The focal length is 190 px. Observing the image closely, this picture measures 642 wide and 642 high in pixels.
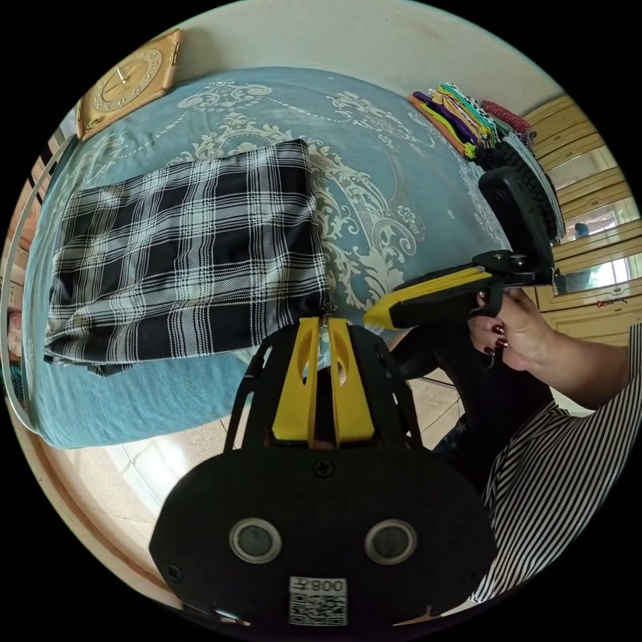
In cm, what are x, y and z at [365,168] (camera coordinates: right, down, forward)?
(7.7, -29.4, 27.1)

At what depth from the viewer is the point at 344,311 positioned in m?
0.215

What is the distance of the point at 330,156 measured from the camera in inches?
9.89

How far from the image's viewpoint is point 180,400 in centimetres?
16.1

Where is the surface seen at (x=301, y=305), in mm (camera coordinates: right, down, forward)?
(-23, -22, 197)

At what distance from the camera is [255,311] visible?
0.178m

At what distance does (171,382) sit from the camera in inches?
6.20

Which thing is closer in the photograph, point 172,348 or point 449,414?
point 172,348

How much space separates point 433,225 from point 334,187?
0.672 feet

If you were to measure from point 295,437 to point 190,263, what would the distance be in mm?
189

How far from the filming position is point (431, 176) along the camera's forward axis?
1.102 ft

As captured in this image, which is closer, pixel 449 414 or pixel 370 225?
pixel 370 225

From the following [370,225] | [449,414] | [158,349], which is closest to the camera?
[158,349]

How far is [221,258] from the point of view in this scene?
16.7cm

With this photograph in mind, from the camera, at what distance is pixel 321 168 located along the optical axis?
0.790 ft

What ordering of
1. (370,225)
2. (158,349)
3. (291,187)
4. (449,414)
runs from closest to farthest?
(158,349) < (291,187) < (370,225) < (449,414)

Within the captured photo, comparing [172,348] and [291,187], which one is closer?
[172,348]

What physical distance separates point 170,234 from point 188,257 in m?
0.038

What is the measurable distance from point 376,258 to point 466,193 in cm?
50.5

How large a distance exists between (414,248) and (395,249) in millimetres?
45

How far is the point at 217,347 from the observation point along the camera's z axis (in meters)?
0.164

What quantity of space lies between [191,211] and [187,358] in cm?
16.1

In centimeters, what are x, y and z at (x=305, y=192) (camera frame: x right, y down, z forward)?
(-2.3, -16.9, 20.2)
